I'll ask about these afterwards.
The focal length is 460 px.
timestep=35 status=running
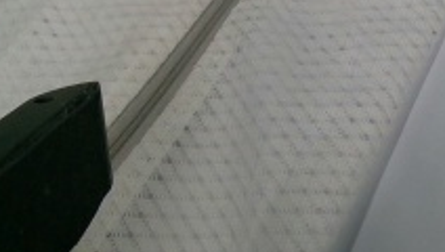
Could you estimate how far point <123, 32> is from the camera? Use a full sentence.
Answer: The distance between the lens and point <123, 32> is 7.7 inches.
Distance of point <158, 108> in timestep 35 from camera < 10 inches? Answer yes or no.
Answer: Yes
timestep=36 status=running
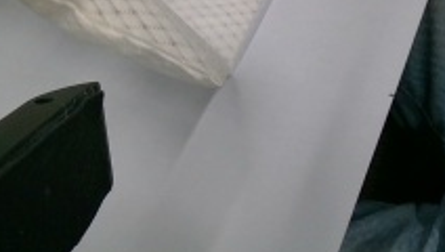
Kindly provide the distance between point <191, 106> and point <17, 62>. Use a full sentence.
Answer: In the real scene, point <191, 106> and point <17, 62> are separated by 3.6 inches, point to point.
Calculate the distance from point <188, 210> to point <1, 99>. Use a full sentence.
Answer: distance from point <188, 210> to point <1, 99> is roughly 4.2 inches
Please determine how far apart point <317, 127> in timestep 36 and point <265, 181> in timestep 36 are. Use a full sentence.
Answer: From point <317, 127> in timestep 36 to point <265, 181> in timestep 36 it is 1.5 inches.
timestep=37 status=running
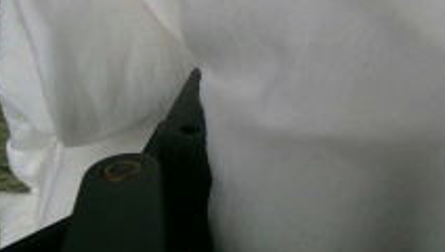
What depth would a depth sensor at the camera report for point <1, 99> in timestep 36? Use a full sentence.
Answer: The distance from the camera to point <1, 99> in timestep 36 comes out to 9.4 inches.
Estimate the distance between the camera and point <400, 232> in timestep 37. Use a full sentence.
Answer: Looking through the camera, point <400, 232> in timestep 37 is about 2.6 inches away.
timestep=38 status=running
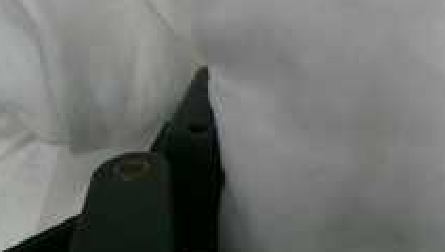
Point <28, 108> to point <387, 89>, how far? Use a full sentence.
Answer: Point <28, 108> and point <387, 89> sit about 4.3 inches from each other.
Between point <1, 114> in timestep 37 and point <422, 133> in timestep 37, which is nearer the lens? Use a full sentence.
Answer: Of the two, point <422, 133> in timestep 37 and point <1, 114> in timestep 37, the one nearest the camera is point <422, 133> in timestep 37.
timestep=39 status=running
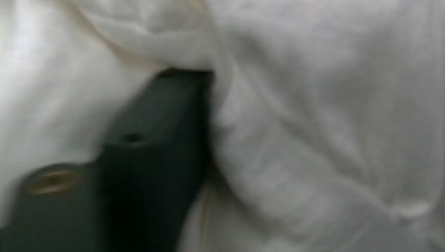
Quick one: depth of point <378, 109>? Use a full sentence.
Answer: Point <378, 109> is at a depth of 3.0 inches.
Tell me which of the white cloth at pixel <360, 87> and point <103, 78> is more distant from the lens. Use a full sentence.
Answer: Comparing point <103, 78> and the white cloth at pixel <360, 87>, the more distant object is point <103, 78>.
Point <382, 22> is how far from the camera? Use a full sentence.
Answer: The photo places point <382, 22> at a depth of 2.8 inches.
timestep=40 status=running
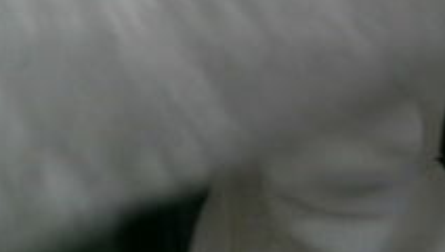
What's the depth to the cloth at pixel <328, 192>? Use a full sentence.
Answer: The camera sees the cloth at pixel <328, 192> at a depth of 3.6 inches.
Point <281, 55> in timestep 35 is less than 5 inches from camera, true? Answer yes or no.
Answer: No
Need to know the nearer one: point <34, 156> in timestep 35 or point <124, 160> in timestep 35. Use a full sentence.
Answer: Comparing how far point <34, 156> in timestep 35 and point <124, 160> in timestep 35 are from the camera, the nearer is point <34, 156> in timestep 35.
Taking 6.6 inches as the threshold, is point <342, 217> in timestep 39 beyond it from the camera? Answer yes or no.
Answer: No
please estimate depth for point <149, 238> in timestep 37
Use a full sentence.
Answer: Point <149, 238> in timestep 37 lies at roughly 2.5 inches from the camera.
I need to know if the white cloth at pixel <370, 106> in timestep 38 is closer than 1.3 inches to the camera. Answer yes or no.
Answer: No
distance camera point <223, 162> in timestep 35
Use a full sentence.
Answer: Point <223, 162> in timestep 35 has a depth from the camera of 6.6 inches.
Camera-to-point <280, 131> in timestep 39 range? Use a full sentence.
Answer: Point <280, 131> in timestep 39 is at a depth of 3.3 inches.
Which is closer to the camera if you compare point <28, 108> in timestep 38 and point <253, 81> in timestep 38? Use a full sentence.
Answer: Of the two, point <28, 108> in timestep 38 and point <253, 81> in timestep 38, the one nearest the camera is point <253, 81> in timestep 38.
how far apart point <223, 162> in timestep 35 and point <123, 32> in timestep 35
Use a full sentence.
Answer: In the real scene, point <223, 162> in timestep 35 and point <123, 32> in timestep 35 are separated by 2.8 inches, point to point.
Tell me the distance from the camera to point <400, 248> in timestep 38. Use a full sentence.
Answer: Seen from the camera, point <400, 248> in timestep 38 lies at a depth of 2.5 inches.
